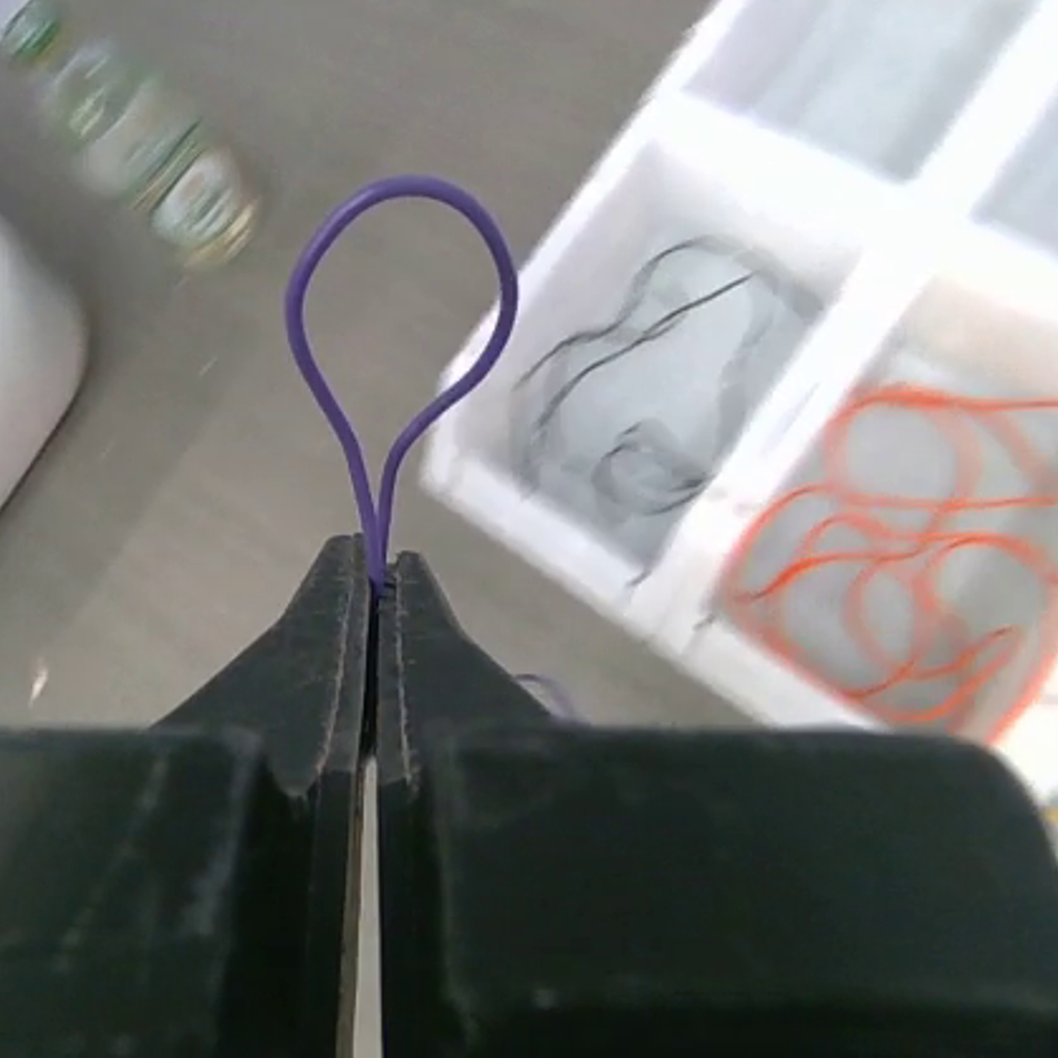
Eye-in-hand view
1. Based on the image, is the bottle less than 0.09 m across? Yes or no?
Yes.
2. If the camera stays put, does the bottle need to go right or left to end up horizontally centred?
Right.
